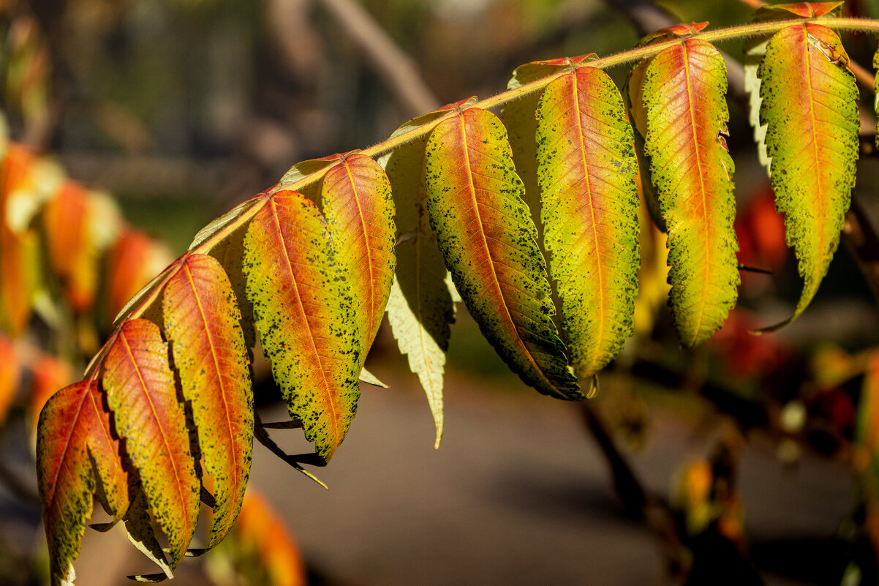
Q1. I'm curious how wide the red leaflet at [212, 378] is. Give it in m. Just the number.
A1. 0.016

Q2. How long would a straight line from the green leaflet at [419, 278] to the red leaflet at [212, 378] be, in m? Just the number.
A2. 0.061

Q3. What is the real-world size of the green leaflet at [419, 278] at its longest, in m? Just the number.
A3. 0.083

